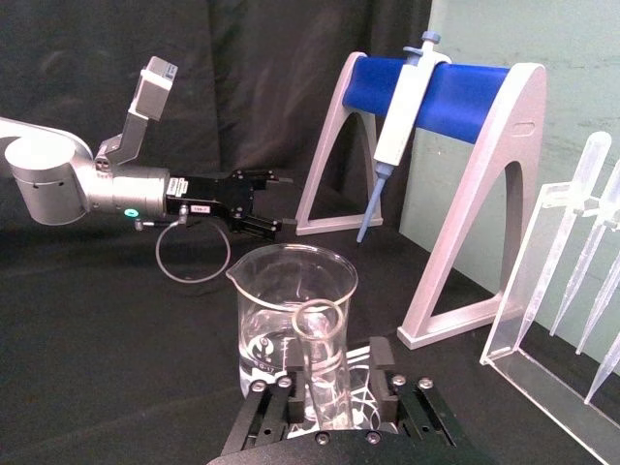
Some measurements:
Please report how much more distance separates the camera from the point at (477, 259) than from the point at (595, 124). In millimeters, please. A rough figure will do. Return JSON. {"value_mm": 254}
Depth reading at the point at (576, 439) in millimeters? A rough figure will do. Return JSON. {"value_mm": 312}
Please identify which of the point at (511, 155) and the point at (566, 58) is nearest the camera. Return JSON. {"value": "point at (511, 155)"}
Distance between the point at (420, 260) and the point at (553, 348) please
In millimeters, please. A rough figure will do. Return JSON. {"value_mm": 209}
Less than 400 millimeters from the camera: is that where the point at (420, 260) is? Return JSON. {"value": false}
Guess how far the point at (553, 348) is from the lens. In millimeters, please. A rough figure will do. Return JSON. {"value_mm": 410}
